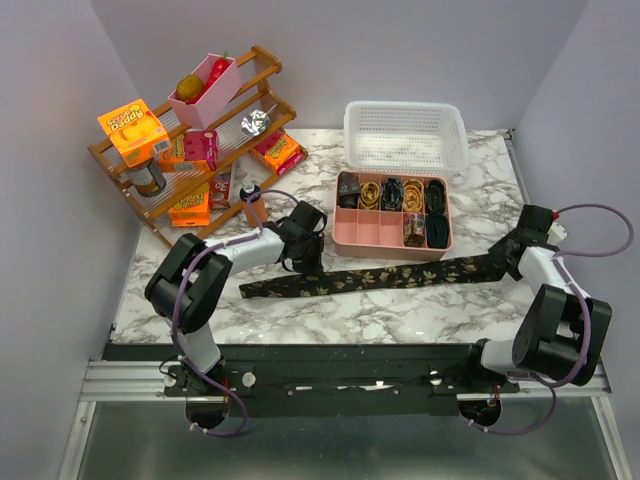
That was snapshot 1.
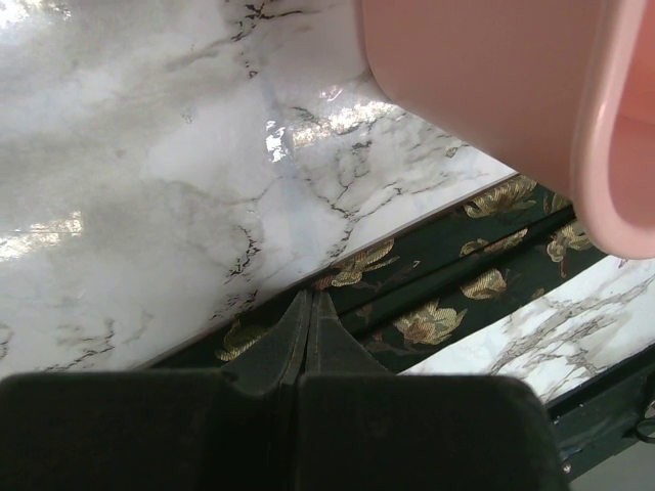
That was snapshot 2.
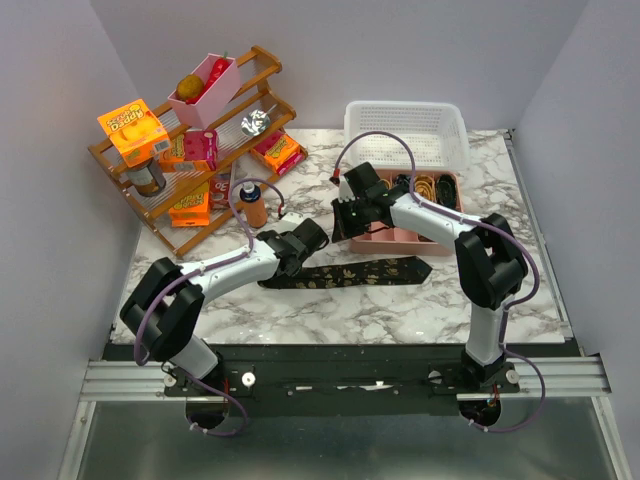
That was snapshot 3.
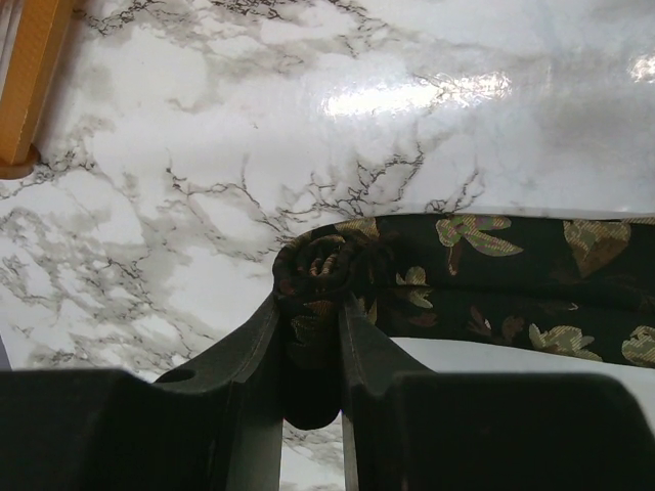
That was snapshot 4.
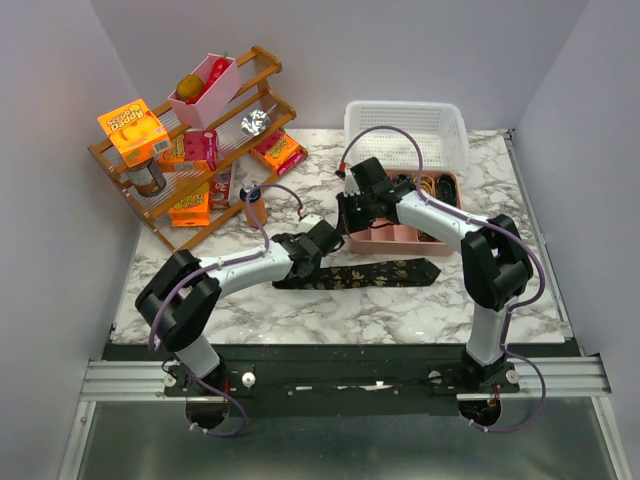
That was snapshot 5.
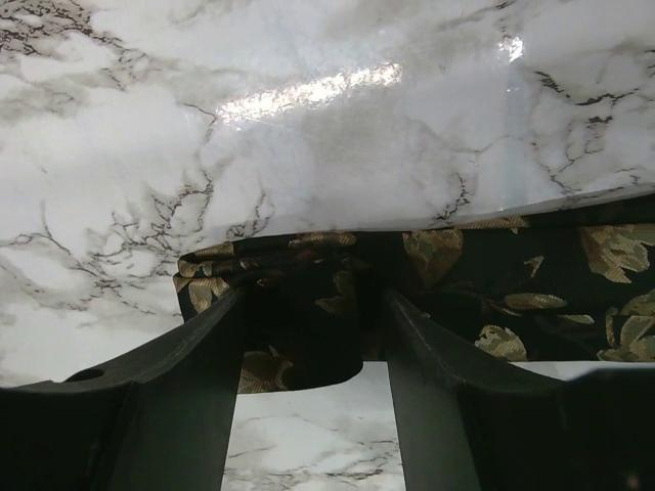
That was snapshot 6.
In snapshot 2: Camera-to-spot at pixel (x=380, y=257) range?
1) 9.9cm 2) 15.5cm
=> 2
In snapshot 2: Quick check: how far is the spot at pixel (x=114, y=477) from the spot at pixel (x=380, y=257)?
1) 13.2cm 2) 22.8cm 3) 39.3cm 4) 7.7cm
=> 1
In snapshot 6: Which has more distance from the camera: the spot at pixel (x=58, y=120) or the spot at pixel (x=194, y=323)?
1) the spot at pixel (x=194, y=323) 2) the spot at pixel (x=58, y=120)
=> 2
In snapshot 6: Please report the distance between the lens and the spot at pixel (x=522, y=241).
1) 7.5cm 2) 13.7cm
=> 2
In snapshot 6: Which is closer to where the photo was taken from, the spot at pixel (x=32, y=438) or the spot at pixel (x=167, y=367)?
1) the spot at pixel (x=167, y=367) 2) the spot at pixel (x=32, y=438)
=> 2
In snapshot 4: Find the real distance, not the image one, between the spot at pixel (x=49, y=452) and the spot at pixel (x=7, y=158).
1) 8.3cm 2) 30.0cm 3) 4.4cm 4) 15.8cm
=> 2
